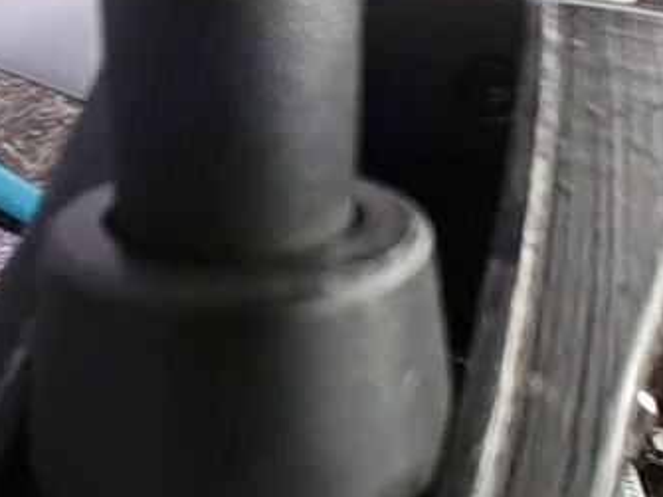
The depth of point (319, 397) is 0.04 m.
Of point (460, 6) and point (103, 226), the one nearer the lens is point (103, 226).
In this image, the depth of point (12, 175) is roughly 0.53 m.
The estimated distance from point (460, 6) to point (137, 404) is 0.06 m.
